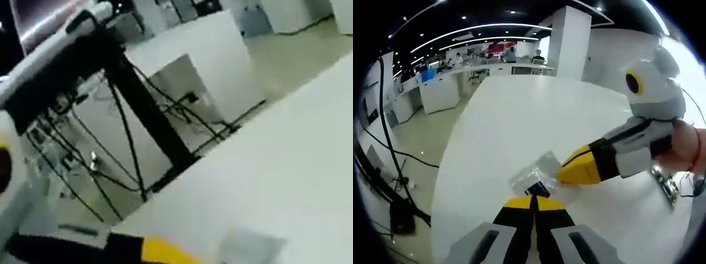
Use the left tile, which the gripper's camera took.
What's the camera's distance to the sachet at 248,248 in cm? Use a full sentence.
The distance from the camera to the sachet at 248,248 is 14.9 centimeters.
Farther one, the surface at 320,214 or the surface at 210,158? Use a full sentence.
As for the surface at 320,214 and the surface at 210,158, the farther away is the surface at 210,158.
Checking: how far is the surface at 181,16 from my camera right now in cm? Use a full sentence.
Measured from the camera, the surface at 181,16 is 490.3 centimeters away.
In this image, which is closer: the surface at 221,213 or the surface at 163,59? Use a full sentence.
Comparing how far the surface at 221,213 and the surface at 163,59 are from the camera, the nearer is the surface at 221,213.
Could you estimate how far the surface at 305,165 is from the camera in cm? Tell me briefly.
The scene depth at the surface at 305,165 is 17.7 centimeters.
depth from camera for the surface at 204,94
Measure in cm. Use a full sentence.
Along the camera's viewing axis, the surface at 204,94 is 186.2 centimeters out.
